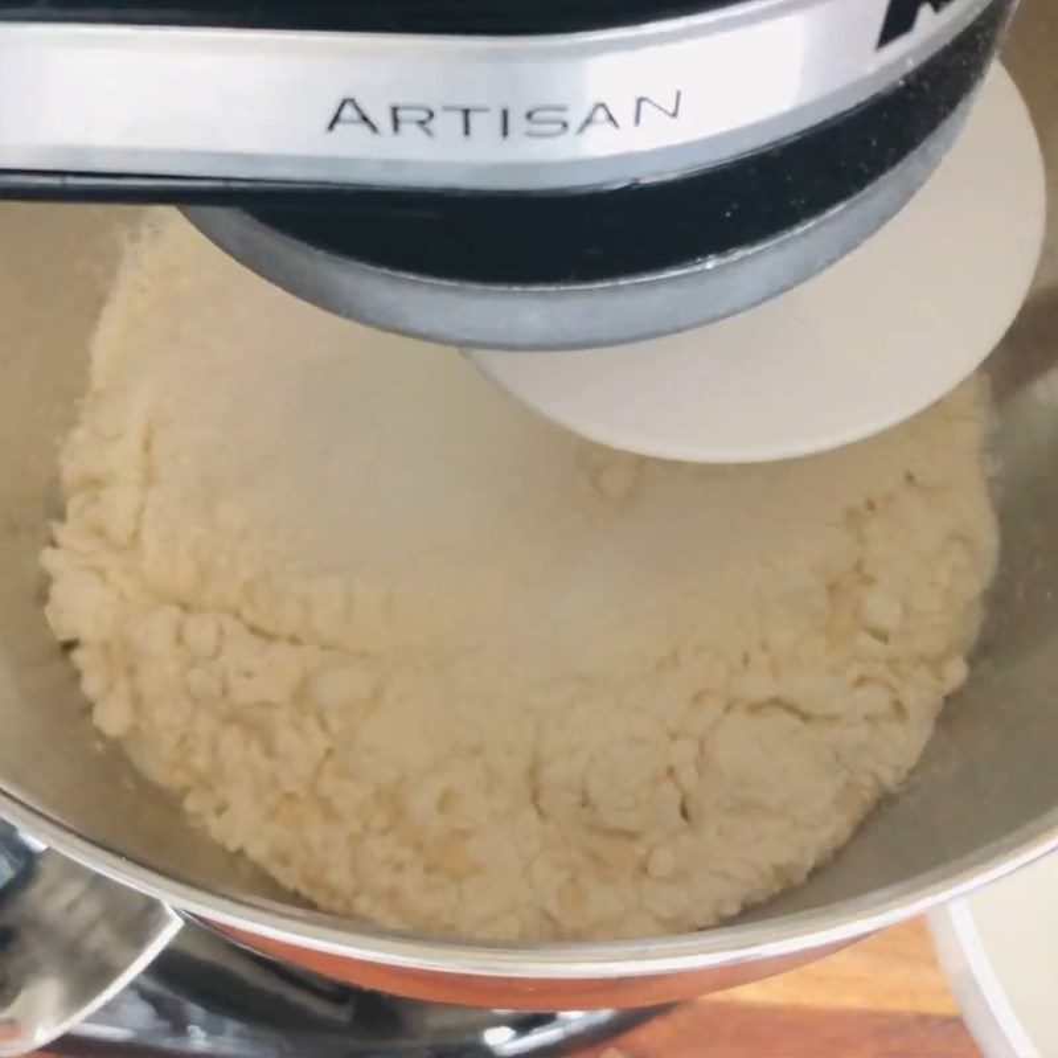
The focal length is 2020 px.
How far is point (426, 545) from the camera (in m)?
0.415
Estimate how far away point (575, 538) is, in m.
0.418
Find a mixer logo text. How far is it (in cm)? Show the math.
Position in the image: (504, 119)
Edges: (327, 124), (679, 114)
Size in the image = √((679 − 327)² + (124 − 114)²) = 352 px
True size ≈ 4.4 cm
Depth = focal length × true size / size in the image = 2020 × 4.4 / 352 = 25.2 cm
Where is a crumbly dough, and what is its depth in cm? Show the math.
Position in the image: (493, 619)
Edges: (64, 520), (930, 725)
Size in the image = √((930 − 64)² + (725 − 520)²) = 890 px
True size ≈ 18.0 cm
Depth = focal length × true size / size in the image = 2020 × 18.0 / 890 = 40.9 cm
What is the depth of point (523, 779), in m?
0.395
